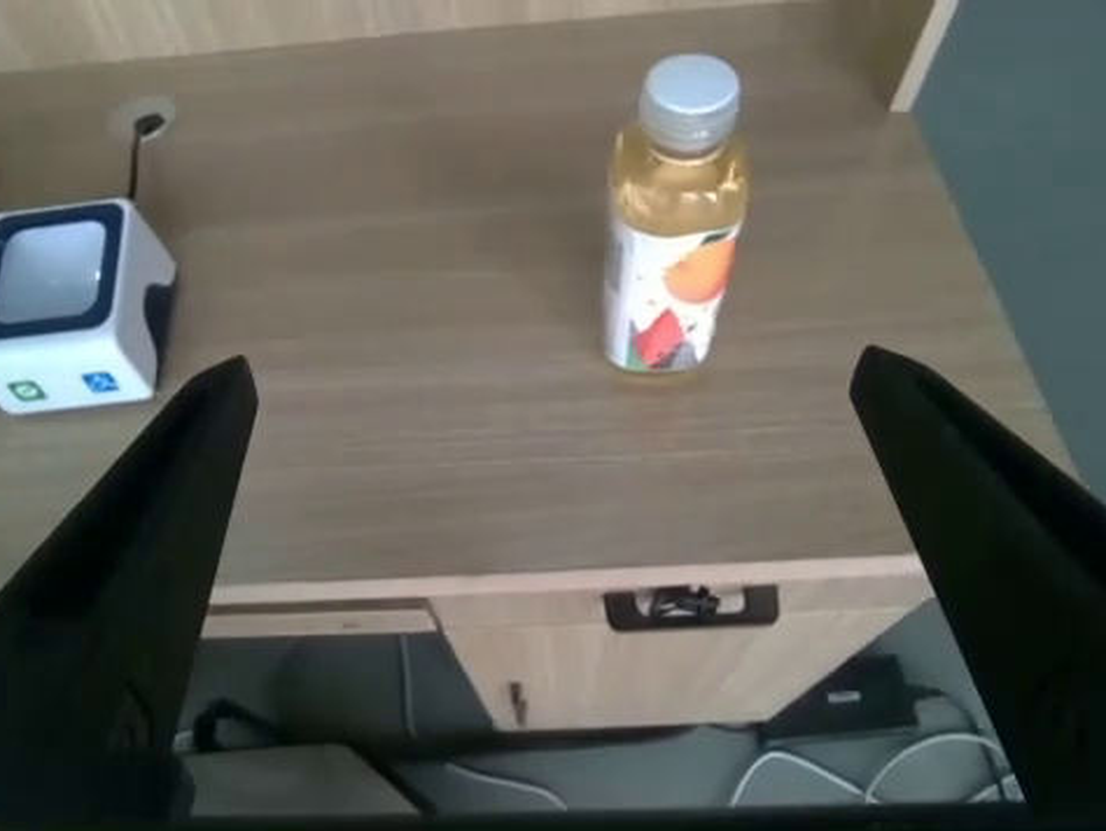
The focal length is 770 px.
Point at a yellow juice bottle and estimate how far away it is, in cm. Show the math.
Location: (675, 225)
Endpoints: (610, 210), (742, 217)
Apparent size = sqrt((742 - 610)^2 + (217 - 210)^2) = 132 px
True size ≈ 5.9 cm
Depth = focal length * true size / apparent size = 770 * 5.9 / 132 = 34.4 cm
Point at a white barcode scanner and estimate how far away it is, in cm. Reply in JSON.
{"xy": [68, 304], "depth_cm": 44.4}
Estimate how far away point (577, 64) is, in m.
0.614
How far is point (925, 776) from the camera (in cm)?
97.8
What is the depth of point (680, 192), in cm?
32.6
